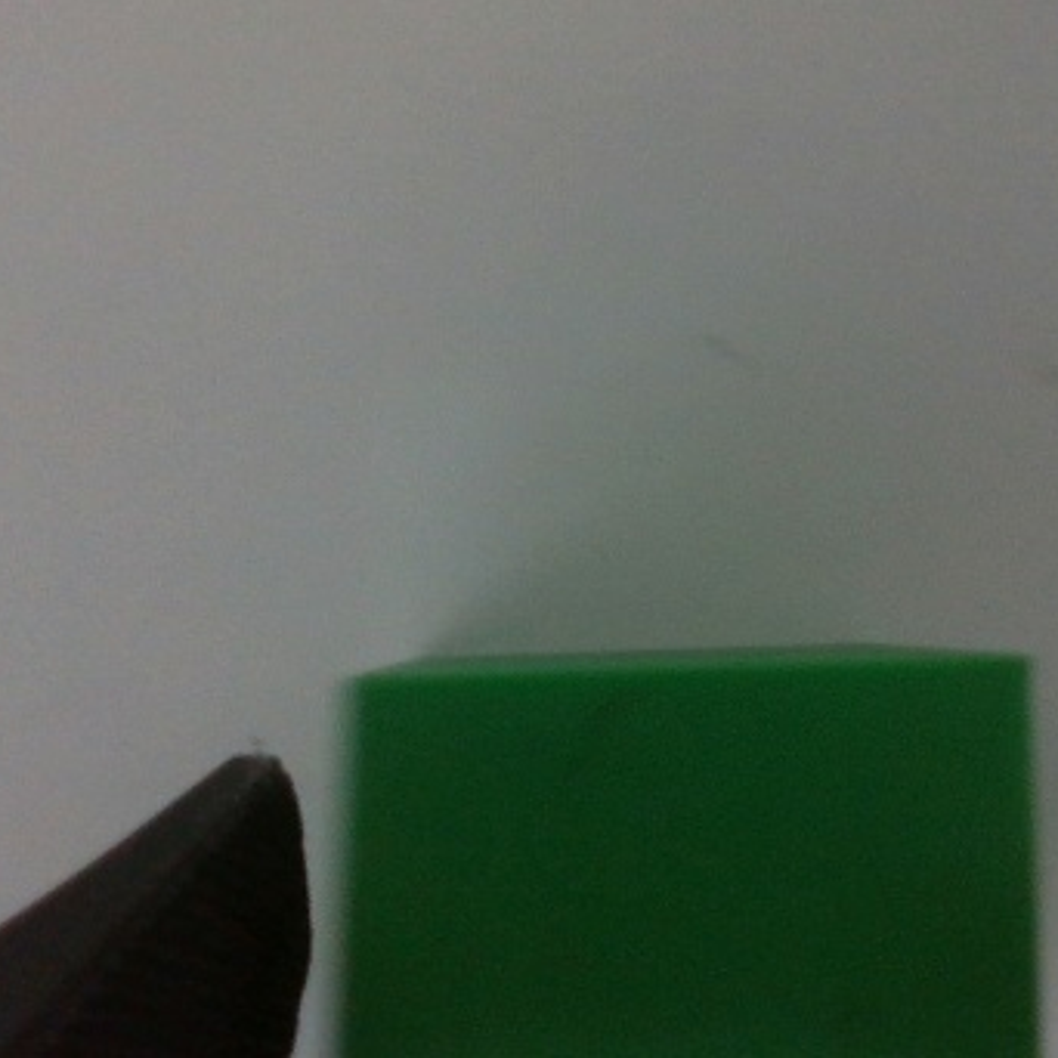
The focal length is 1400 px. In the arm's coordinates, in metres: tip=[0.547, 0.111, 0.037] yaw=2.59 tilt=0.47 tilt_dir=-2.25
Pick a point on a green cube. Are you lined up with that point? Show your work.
Green cube: at (691, 852)
Going straight down, the gripper lands at: (731, 871)
Error right in the image ~ -0.004 m
Error up in the image ~ 0.003 m
Image right, in the arm's axes = (cos(yaw), sin(yaw)) = (cos(2.59), sin(2.59)) = (-0.852, 0.524)
Image up, in the arm's axes = (-sin(yaw), cos(yaw)) = (-0.524, -0.852)
Move = error right * image right + error up * image up = -0.004 * (-0.852, 0.524) + 0.003 * (-0.524, -0.852) = (0.002, -0.005) m
New position = tip + move = (0.547, 0.111) + (0.002, -0.005) = (0.549, 0.106) m
Distance to move = sqrt(0.002**2 + (-0.005)**2) = 0.005 m
Lined up (within 0.02 m)? 0.005 < 0.02, so yes
